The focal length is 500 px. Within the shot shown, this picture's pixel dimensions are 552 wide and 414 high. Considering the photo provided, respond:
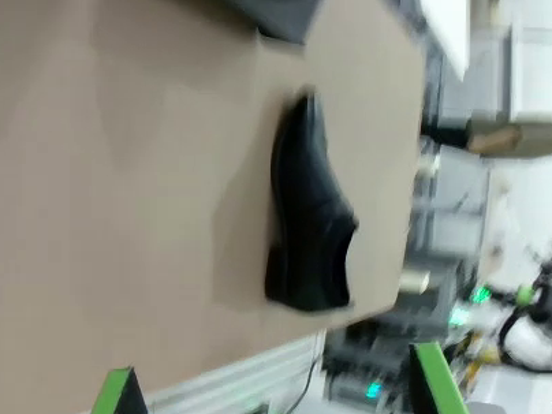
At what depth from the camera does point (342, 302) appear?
0.593m

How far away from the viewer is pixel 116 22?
36.4 cm

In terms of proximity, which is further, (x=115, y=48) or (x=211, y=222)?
(x=211, y=222)

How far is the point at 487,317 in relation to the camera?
2.555 metres

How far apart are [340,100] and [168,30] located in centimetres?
36.1

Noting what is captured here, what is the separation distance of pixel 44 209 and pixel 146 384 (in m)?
0.204

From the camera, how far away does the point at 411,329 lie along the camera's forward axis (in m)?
2.935

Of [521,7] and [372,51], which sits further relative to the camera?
[521,7]

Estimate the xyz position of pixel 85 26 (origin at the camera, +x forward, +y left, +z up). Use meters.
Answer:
(0.340, 0.143, 0.137)

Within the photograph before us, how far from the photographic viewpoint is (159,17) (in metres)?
0.402

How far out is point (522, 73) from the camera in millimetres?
3874

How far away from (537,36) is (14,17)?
4.545m

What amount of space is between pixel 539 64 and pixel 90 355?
4.417m

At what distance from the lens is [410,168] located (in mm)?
1046

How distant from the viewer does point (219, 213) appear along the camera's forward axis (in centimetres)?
50.8

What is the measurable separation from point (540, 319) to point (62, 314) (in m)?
0.832

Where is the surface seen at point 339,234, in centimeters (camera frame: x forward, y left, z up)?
(56.2, -7.3, -3.1)

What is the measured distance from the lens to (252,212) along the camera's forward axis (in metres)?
0.557

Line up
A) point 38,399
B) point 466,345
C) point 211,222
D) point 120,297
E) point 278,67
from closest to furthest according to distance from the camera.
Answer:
point 38,399 < point 120,297 < point 211,222 < point 278,67 < point 466,345

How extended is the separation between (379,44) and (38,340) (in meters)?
0.728

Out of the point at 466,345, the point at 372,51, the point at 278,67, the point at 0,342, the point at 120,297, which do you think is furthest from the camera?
the point at 466,345

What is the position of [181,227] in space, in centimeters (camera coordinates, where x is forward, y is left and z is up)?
(46.0, 8.9, -1.9)

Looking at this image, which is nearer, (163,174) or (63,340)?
(63,340)
